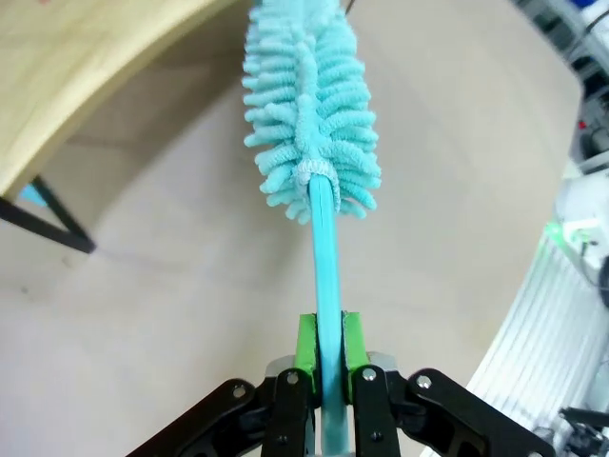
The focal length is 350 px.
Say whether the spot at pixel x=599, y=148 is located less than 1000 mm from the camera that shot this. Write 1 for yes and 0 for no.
0

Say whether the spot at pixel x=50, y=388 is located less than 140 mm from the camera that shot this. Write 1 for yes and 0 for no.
0

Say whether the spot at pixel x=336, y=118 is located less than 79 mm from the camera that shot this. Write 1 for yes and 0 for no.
0

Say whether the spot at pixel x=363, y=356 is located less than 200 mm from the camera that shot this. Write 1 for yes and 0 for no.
1

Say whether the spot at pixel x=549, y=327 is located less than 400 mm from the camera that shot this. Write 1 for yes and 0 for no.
0

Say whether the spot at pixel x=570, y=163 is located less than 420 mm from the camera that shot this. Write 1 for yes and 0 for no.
0

